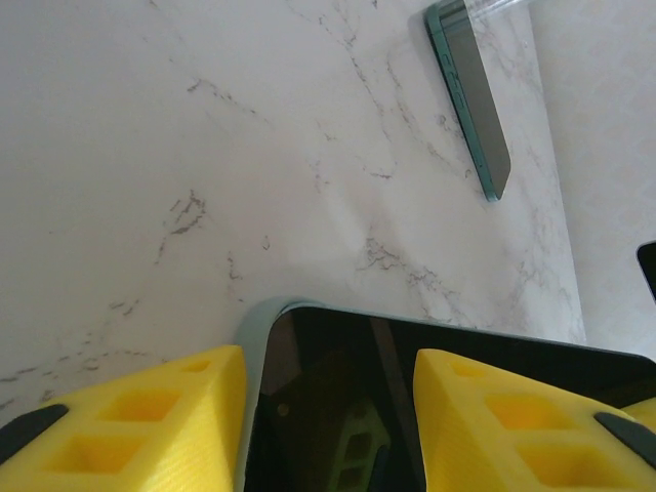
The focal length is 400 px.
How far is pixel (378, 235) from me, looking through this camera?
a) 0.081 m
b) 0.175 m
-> b
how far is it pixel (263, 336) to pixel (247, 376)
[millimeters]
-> 10 mm
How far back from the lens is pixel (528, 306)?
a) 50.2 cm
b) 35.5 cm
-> b
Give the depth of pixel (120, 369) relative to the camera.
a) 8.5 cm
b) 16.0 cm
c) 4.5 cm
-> a
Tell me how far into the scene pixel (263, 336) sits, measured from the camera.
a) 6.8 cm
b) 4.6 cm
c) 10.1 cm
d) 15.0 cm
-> c
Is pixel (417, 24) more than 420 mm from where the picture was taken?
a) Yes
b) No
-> b
